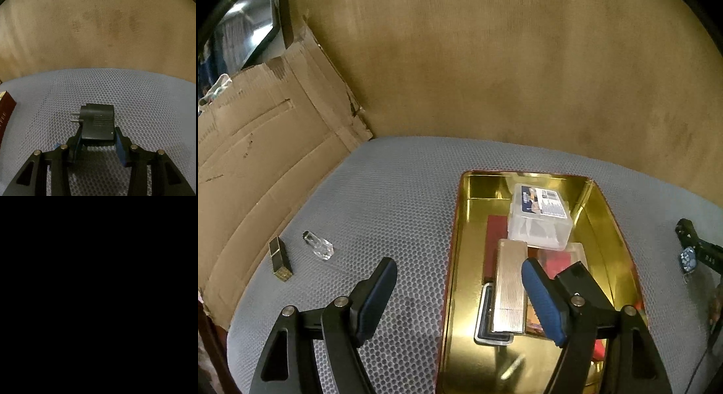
range to the surface at 99,176 (mm) = 84
sensor-to-black plug adapter at 98,122 distance (mm) = 112
the surface at 177,109 distance from viewpoint (mm) = 133
true distance the black plug adapter at 98,122 to the surface at 75,96 (mm) = 81
the surface at 54,131 depth from viewpoint (mm) = 127
further back: the surface at 109,35 or the surface at 56,82 = surface at 56,82
